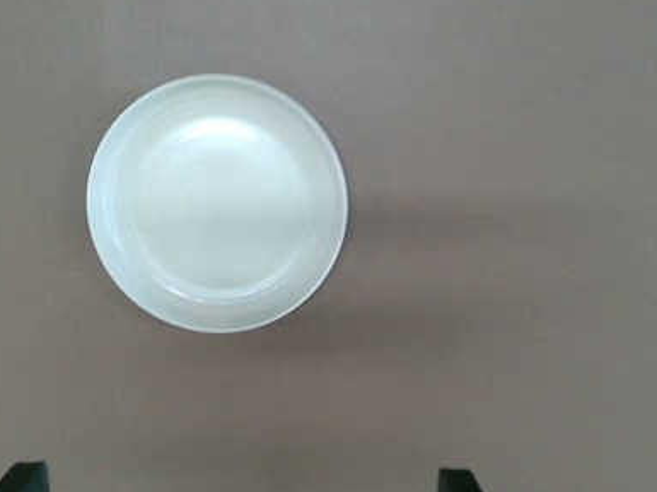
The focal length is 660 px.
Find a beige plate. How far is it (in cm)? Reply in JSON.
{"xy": [217, 205], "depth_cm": 52.3}
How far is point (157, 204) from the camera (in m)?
0.524
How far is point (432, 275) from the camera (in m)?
0.533
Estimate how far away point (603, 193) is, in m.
0.517
